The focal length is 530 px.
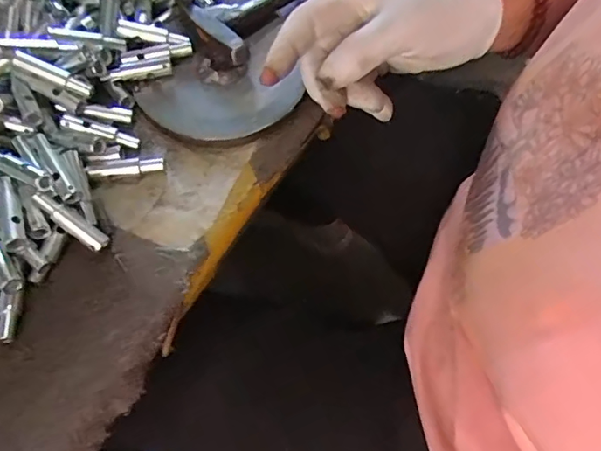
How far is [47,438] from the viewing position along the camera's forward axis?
0.28m

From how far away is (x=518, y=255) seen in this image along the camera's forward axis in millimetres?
253

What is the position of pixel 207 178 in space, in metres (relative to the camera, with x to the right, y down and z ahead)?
(-0.061, -0.031, 0.349)

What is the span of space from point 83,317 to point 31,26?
0.23 meters

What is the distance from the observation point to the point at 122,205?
0.34 m

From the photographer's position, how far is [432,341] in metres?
0.37

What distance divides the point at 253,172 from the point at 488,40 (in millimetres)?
180

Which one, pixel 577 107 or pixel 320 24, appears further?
pixel 320 24

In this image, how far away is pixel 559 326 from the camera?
22.0 centimetres

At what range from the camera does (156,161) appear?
348 mm

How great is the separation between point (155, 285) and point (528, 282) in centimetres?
20.5

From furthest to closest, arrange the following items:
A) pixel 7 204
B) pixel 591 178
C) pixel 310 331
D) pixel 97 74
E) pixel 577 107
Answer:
pixel 310 331 → pixel 97 74 → pixel 7 204 → pixel 577 107 → pixel 591 178

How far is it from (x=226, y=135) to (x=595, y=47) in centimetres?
21.8

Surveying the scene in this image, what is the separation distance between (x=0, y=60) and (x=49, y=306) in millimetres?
168

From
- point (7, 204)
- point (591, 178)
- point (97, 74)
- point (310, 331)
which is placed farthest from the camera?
point (310, 331)

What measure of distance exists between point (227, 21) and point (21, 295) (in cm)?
23.1

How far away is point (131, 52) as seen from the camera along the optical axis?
37.8cm

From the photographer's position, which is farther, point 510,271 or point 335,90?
point 335,90

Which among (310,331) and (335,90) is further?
(310,331)

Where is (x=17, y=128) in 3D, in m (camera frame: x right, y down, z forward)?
(-0.188, -0.065, 0.354)

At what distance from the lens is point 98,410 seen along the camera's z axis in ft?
0.96

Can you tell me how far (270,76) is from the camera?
0.34 meters

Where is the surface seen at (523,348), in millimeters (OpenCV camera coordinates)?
(102, 56, 243)
